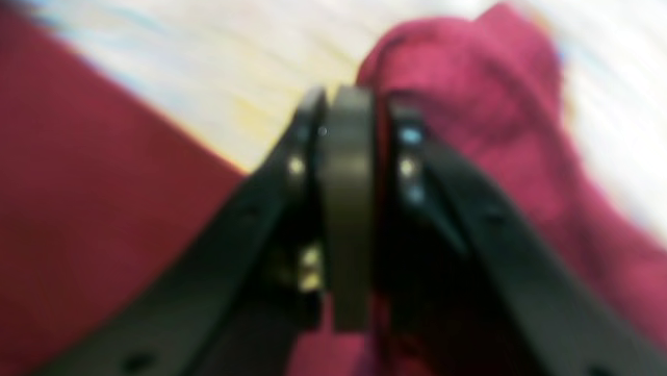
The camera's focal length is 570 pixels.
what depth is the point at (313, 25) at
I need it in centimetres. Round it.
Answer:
24 cm
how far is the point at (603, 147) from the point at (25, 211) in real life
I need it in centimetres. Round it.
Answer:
22 cm
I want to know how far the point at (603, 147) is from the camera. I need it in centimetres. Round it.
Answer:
22 cm
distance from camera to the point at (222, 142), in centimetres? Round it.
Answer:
24 cm
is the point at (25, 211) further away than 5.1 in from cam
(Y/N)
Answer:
Y
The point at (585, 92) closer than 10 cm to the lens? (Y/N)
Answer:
N
